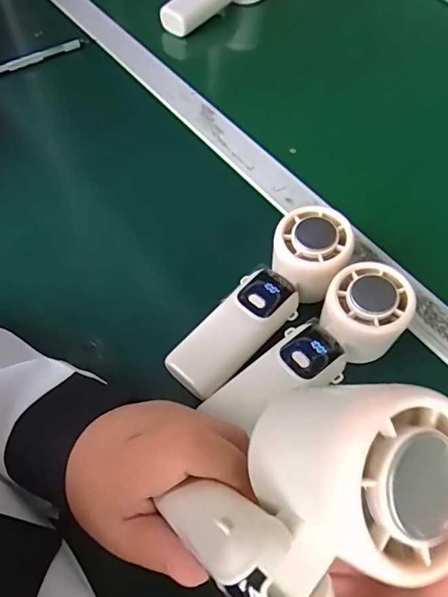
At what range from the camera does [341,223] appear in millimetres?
344

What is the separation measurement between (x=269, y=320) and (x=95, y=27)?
0.55 m

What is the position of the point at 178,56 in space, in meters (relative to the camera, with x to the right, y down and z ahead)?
(-0.059, -0.302, 0.606)

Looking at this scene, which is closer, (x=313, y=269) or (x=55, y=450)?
(x=55, y=450)

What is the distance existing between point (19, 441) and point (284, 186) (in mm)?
327

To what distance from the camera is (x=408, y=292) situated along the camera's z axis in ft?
1.02

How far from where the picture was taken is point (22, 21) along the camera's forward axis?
1.856 feet

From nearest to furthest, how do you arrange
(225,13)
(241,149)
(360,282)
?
1. (360,282)
2. (241,149)
3. (225,13)

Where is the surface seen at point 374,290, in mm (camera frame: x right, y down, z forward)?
(101, -4, 315)

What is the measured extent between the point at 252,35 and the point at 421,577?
701mm

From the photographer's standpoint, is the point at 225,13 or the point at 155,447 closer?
the point at 155,447

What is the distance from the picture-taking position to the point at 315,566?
5.18 inches

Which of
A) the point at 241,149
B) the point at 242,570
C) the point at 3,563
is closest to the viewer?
the point at 242,570

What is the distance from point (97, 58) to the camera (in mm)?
572

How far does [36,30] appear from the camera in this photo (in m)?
0.57

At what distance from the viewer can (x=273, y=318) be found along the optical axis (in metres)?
0.32

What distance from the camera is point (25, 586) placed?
0.18 m

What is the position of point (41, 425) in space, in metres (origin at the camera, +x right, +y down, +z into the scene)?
(-0.098, 0.069, 0.230)

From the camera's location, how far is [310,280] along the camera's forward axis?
1.092ft

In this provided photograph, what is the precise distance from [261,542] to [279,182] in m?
0.37

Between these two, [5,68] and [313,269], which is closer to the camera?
[313,269]

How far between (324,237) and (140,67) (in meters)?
0.38

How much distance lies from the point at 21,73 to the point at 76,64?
6.6 centimetres
